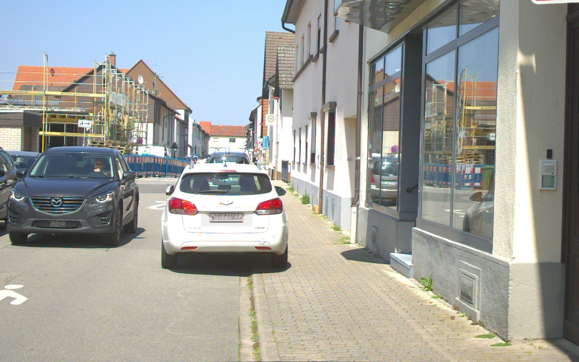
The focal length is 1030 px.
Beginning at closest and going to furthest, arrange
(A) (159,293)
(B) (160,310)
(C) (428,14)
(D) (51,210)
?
(B) (160,310) → (A) (159,293) → (C) (428,14) → (D) (51,210)

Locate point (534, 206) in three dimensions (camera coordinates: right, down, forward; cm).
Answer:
(199, 24, 833)

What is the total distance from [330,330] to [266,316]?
1.23m

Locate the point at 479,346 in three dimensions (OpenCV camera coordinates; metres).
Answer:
(1.59, 1.38, 8.52)

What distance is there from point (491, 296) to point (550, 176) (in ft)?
4.76

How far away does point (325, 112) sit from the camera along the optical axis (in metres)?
29.8

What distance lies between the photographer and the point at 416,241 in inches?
567

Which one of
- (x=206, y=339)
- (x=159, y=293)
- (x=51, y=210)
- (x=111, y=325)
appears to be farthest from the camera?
(x=51, y=210)

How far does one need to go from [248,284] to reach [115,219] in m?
4.56

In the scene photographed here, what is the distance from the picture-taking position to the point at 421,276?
42.1 feet

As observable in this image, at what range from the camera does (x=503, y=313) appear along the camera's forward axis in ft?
28.8

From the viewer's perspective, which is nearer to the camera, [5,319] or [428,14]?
[5,319]

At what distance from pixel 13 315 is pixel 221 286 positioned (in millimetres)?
3417

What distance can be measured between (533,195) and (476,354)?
4.46 ft

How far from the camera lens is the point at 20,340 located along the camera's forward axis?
28.2 feet

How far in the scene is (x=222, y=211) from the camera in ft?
45.3

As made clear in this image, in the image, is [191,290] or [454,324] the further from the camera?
[191,290]

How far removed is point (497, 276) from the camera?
29.4 ft

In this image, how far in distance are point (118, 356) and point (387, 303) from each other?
147 inches

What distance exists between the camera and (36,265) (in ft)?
46.6

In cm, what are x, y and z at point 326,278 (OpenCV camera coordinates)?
(51, 132, 1367)

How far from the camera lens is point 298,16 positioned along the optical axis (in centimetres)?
4153
